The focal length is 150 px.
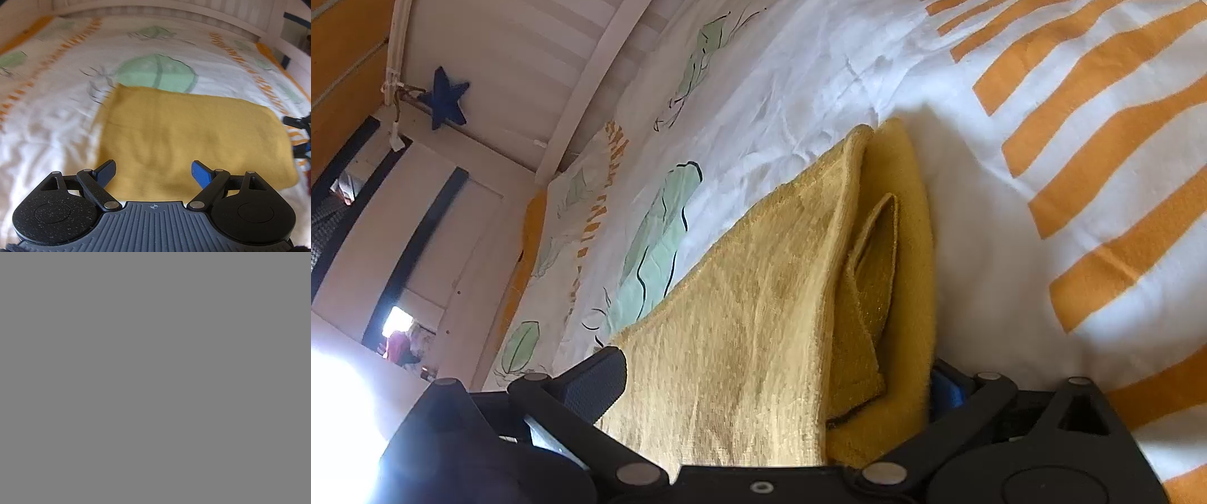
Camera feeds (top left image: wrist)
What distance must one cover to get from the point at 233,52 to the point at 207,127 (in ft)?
2.080

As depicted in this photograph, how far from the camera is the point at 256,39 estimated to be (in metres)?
0.788

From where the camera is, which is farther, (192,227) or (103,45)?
(103,45)

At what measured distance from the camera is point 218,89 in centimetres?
33.5

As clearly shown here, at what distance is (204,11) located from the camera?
0.704 meters

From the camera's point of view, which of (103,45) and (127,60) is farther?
(103,45)

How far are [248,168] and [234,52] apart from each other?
69.4cm

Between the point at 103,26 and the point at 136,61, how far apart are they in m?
0.589

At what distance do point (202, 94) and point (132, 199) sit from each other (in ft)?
0.845

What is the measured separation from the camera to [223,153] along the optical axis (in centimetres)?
20.9

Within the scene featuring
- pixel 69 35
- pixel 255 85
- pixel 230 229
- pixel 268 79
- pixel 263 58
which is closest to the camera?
pixel 230 229

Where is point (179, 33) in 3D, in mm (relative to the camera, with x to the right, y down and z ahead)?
(148, -537, 671)

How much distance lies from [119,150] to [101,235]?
0.164 meters

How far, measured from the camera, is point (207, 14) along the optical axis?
71.9cm

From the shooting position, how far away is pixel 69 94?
27.8cm

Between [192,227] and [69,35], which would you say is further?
[69,35]

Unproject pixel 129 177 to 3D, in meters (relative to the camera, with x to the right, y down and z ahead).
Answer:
(-0.031, 0.062, 0.177)

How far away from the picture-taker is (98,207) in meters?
0.060

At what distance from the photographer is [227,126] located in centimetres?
24.6

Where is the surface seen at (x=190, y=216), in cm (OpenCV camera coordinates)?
(1.6, 3.8, 5.3)

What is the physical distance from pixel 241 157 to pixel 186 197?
118 millimetres

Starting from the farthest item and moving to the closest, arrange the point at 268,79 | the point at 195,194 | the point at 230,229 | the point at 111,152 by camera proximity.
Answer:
1. the point at 268,79
2. the point at 111,152
3. the point at 195,194
4. the point at 230,229

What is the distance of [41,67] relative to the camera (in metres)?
0.375
